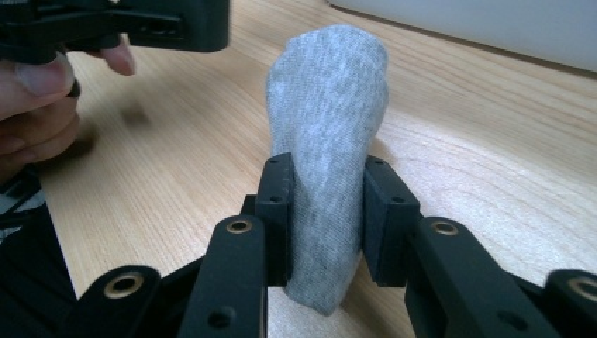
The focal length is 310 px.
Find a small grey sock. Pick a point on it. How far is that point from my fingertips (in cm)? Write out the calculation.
Where the fingertips would meet: pixel (322, 186), depth ≈ 11.2 cm
Small grey sock: pixel (325, 90), depth ≈ 8.9 cm
Ahead = object depth − fingertip depth = 8.9 − 11.2 = -2.3 cm
Right of the fingertips ≈ -0.1 cm
Down from the fingertips ≈ -2.9 cm
Straight-line distance = √(ahead² + right² + down²) = √((-2.3)² + (-0.1)² + (-2.9)²) = 3.7 cm
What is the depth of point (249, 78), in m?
0.18
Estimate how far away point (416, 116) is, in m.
0.13
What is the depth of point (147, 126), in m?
0.19
